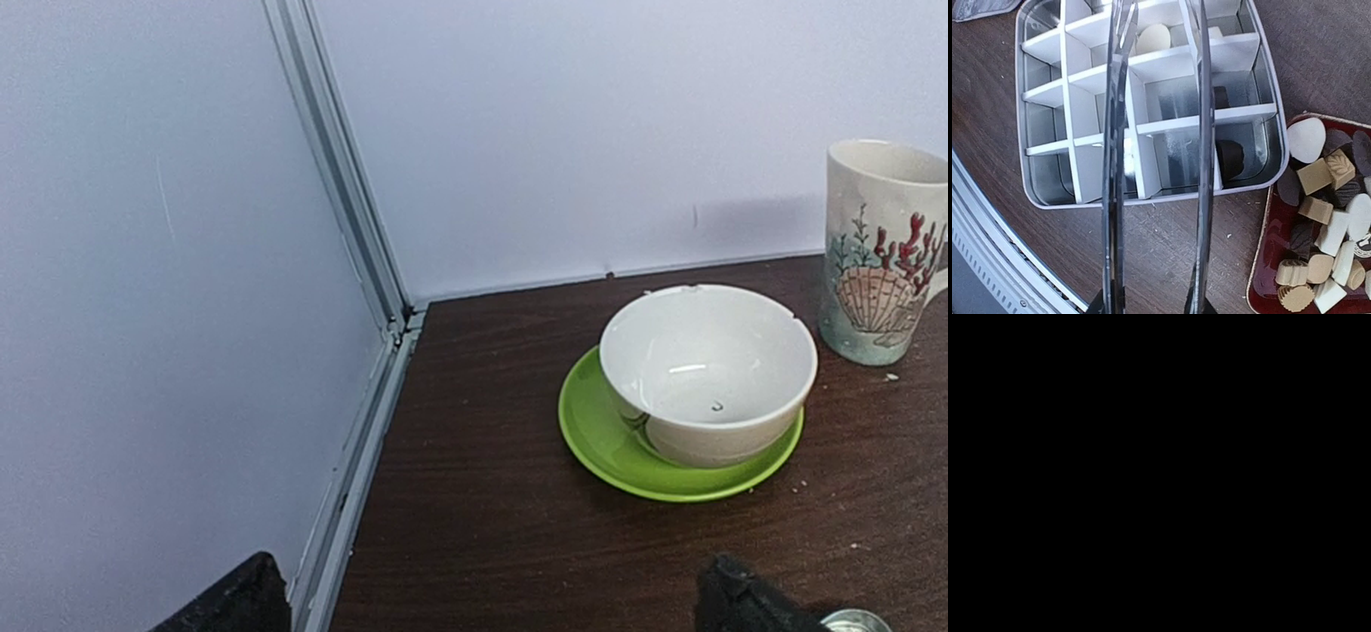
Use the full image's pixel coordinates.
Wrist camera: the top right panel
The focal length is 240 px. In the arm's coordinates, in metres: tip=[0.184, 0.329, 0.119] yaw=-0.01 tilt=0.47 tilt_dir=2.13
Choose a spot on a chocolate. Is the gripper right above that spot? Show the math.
Chocolate: pixel (1324, 235)
Where the gripper would land: (1184, 231)
Gap right in the image: about 0.116 m
Gap up in the image: about -0.001 m
Image right, in the arm's axes = (cos(yaw), sin(yaw)) = (cos(-0.01), sin(-0.01)) = (1.000, -0.010)
Image up, in the arm's axes = (-sin(yaw), cos(yaw)) = (0.010, 1.000)
Move = gap right * image right + gap up * image up = 0.116 * (1.000, -0.010) + (-0.001) * (0.010, 1.000) = (0.116, -0.002) m
Target = tip + move = (0.184, 0.329) + (0.116, -0.002) = (0.300, 0.327) m
Distance to move = sqrt(0.116^2 + (-0.002)^2) = 0.116 m
Lined up (within 0.02 m)? 0.116 >= 0.02, so no
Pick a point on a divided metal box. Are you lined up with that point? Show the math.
Divided metal box: pixel (1036, 93)
Where the gripper would land: (1184, 231)
Gap right in the image: about -0.101 m
Gap up in the image: about 0.113 m
Image right, in the arm's axes = (cos(yaw), sin(yaw)) = (cos(-0.01), sin(-0.01)) = (1.000, -0.010)
Image up, in the arm's axes = (-sin(yaw), cos(yaw)) = (0.010, 1.000)
Move = gap right * image right + gap up * image up = -0.101 * (1.000, -0.010) + 0.113 * (0.010, 1.000) = (-0.100, 0.114) m
Target = tip + move = (0.184, 0.329) + (-0.100, 0.114) = (0.084, 0.443) m
Distance to move = sqrt((-0.100)^2 + 0.114^2) = 0.152 m
Lined up (within 0.02 m)? 0.152 >= 0.02, so no
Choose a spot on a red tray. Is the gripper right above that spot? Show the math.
Red tray: pixel (1262, 281)
Where the gripper would land: (1184, 231)
Gap right in the image: about 0.070 m
Gap up in the image: about -0.045 m
Image right, in the arm's axes = (cos(yaw), sin(yaw)) = (cos(-0.01), sin(-0.01)) = (1.000, -0.010)
Image up, in the arm's axes = (-sin(yaw), cos(yaw)) = (0.010, 1.000)
Move = gap right * image right + gap up * image up = 0.070 * (1.000, -0.010) + (-0.045) * (0.010, 1.000) = (0.070, -0.046) m
Target = tip + move = (0.184, 0.329) + (0.070, -0.046) = (0.254, 0.283) m
Distance to move = sqrt(0.070^2 + (-0.046)^2) = 0.084 m
Lined up (within 0.02 m)? 0.084 >= 0.02, so no
